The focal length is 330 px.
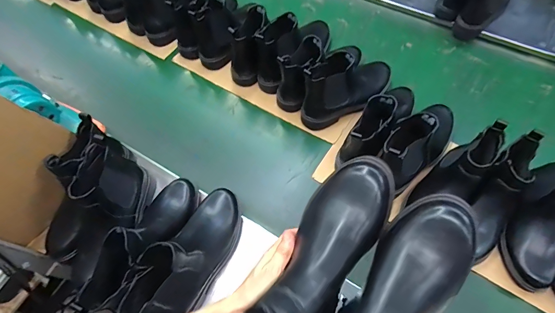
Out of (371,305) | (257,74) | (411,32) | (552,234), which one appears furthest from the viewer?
(411,32)

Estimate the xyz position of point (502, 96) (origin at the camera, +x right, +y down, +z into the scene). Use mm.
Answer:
(559, -149, 812)

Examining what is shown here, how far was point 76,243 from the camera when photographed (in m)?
0.637

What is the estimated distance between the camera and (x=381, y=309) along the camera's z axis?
33.4 cm

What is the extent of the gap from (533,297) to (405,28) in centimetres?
73.2

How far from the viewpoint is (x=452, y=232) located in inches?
13.48

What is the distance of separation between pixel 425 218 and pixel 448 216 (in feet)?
0.073

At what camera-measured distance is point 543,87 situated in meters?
0.816

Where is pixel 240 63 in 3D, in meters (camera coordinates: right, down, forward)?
(-0.095, -0.237, 0.830)

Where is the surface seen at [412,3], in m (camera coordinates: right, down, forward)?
(0.409, -0.463, 0.989)

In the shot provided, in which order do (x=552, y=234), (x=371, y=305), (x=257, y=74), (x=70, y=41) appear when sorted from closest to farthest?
(x=371, y=305)
(x=552, y=234)
(x=257, y=74)
(x=70, y=41)

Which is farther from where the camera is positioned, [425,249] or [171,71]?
[171,71]

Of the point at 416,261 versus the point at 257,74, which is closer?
the point at 416,261

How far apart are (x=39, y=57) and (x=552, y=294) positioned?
1.641 metres

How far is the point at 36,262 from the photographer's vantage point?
636mm

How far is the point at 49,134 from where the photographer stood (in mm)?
580

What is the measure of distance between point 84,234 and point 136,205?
110 millimetres

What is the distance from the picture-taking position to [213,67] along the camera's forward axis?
0.916 metres

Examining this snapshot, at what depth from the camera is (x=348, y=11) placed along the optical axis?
1.001 metres

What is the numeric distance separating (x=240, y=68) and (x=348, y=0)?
1.470 ft

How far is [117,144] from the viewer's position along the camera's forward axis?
0.716 meters

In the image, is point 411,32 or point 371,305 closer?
point 371,305

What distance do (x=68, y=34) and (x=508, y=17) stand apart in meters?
1.457
